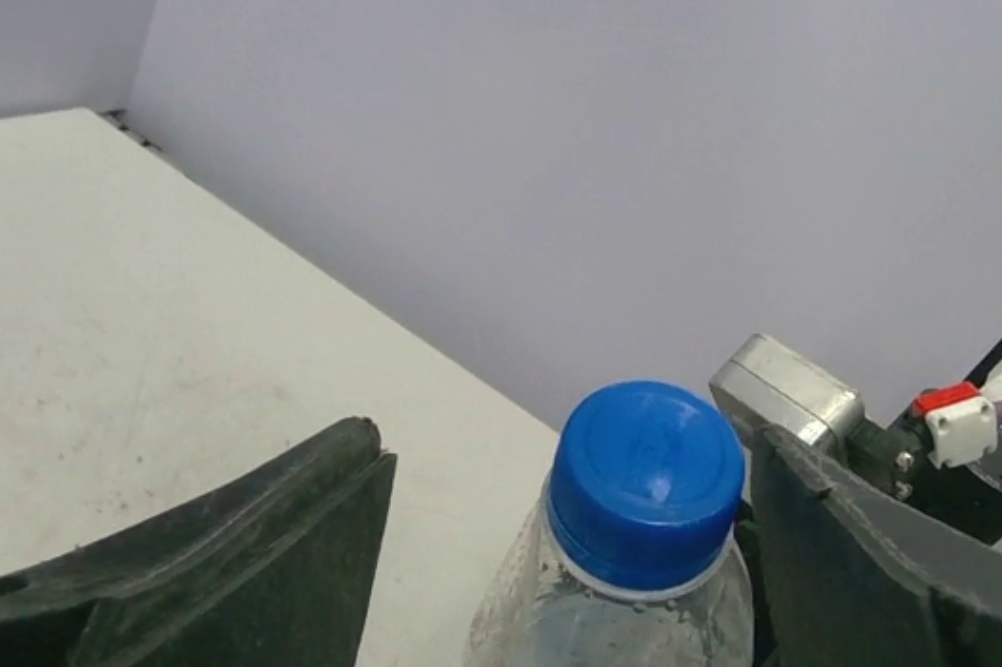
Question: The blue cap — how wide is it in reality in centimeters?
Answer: I'd estimate 3.0 cm.

